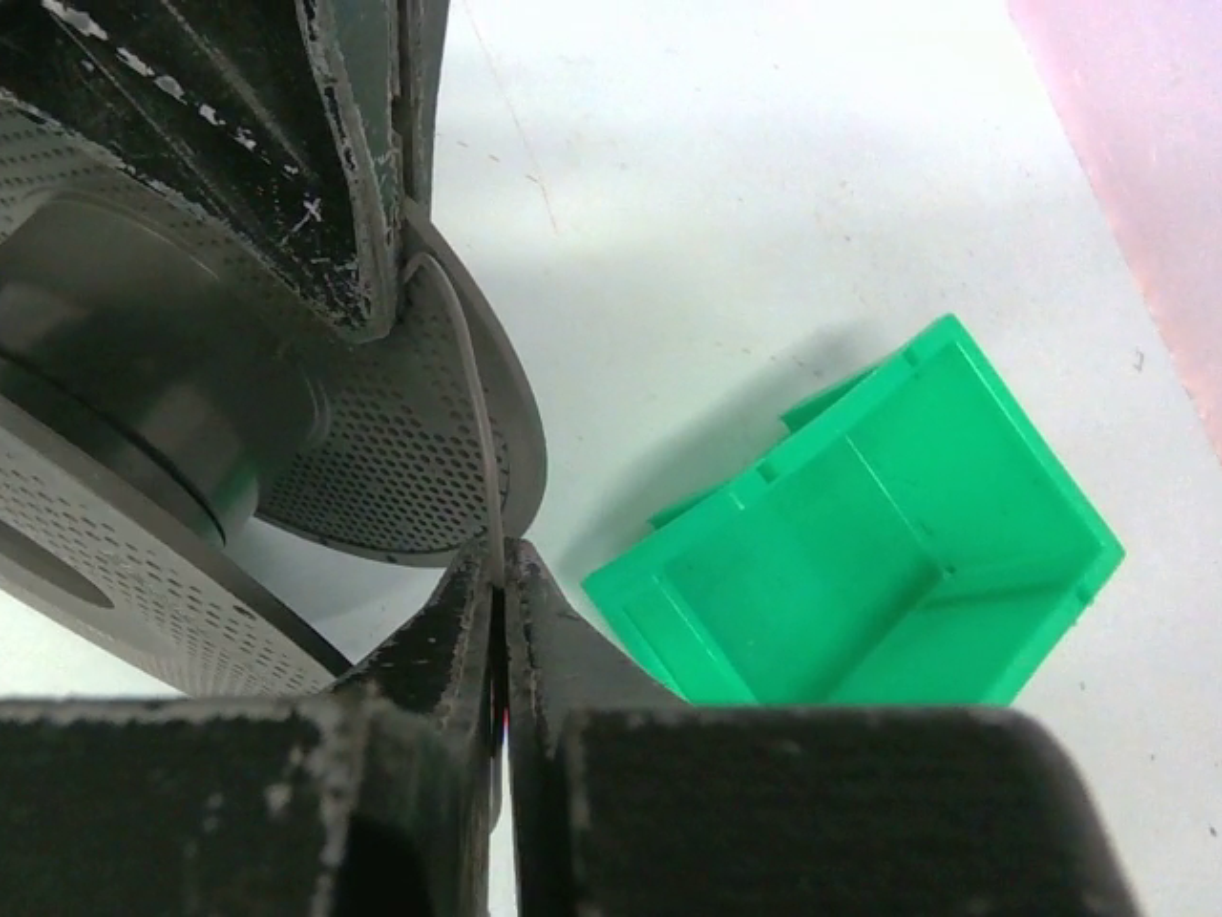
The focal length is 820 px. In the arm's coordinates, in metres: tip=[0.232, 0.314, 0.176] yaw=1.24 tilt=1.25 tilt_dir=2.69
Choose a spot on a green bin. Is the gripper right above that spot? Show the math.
Green bin: pixel (879, 574)
Spot straight below the gripper: (352, 653)
Error right in the image ≈ 0.238 m
Error up in the image ≈ 0.043 m
Image right, in the arm's axes = (cos(yaw), sin(yaw)) = (cos(1.24), sin(1.24)) = (0.325, 0.946)
Image up, in the arm's axes = (-sin(yaw), cos(yaw)) = (-0.946, 0.325)
Move = error right * image right + error up * image up = 0.238 * (0.325, 0.946) + 0.043 * (-0.946, 0.325) = (0.037, 0.239) m
New position = tip + move = (0.232, 0.314) + (0.037, 0.239) = (0.269, 0.553) m
Length of the move = sqrt(0.037^2 + 0.239^2) = 0.242 m
Lined up (within 0.02 m)? 0.242 >= 0.02, so no
